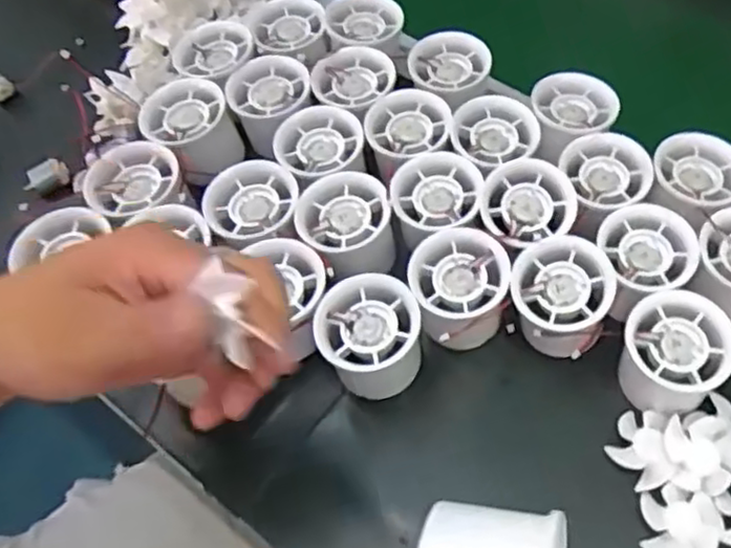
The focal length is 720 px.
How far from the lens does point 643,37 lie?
1.466m

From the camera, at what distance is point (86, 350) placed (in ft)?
0.936

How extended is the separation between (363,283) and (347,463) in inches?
4.11

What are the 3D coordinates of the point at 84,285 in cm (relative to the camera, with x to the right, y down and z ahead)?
(-10.4, 0.3, 29.0)

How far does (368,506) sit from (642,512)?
148 mm

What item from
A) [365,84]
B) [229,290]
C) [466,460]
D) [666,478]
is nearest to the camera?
[229,290]

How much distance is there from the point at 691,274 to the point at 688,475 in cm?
10.7

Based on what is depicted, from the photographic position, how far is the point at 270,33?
52.2 centimetres

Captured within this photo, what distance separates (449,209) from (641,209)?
115mm

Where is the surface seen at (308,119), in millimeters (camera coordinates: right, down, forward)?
(-36, -103, 476)

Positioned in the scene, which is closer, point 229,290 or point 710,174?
point 229,290

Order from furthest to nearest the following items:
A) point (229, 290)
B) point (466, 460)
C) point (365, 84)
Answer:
point (365, 84) → point (466, 460) → point (229, 290)

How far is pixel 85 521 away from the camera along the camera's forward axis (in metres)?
0.528

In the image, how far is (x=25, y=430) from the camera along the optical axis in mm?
1059

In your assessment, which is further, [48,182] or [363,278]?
[48,182]

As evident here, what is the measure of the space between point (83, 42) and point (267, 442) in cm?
36.9

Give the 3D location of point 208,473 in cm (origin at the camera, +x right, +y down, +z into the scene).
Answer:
(-8.7, 11.2, 44.0)

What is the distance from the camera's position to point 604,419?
1.303ft

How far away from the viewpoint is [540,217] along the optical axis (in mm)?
419

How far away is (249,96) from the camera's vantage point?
19.58 inches

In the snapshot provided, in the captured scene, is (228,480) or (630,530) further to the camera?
(228,480)

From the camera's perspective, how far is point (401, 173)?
17.44 inches

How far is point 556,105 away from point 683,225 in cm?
12.1
